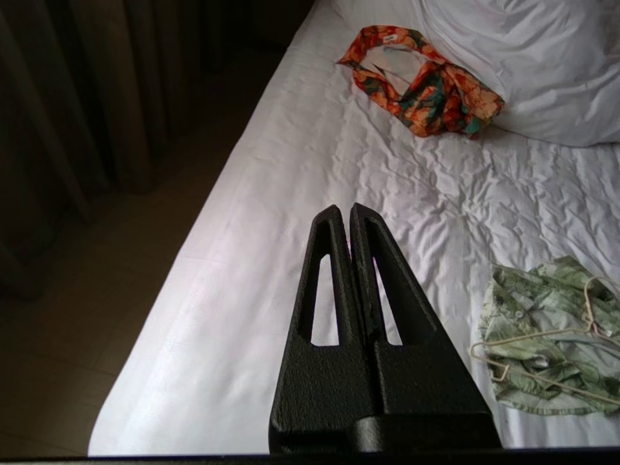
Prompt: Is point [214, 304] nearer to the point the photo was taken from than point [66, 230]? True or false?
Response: true

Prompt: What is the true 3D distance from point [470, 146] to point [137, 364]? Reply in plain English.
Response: ~36.1 inches

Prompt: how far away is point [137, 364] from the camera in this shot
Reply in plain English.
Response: Point [137, 364] sits about 24.8 inches away.

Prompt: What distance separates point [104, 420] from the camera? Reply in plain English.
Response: Depth: 22.6 inches.

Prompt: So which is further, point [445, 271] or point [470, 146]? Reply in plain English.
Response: Point [470, 146], by depth.

